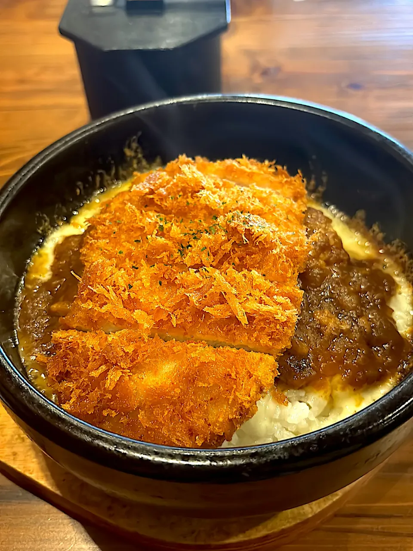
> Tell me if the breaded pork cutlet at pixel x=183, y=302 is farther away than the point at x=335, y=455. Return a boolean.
true
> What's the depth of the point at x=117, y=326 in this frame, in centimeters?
The camera's distance to the point at x=117, y=326 comes out to 29.4 cm.
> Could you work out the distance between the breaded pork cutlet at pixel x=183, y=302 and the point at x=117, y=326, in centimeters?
The straight-line distance between the breaded pork cutlet at pixel x=183, y=302 and the point at x=117, y=326 is 2.7 cm.
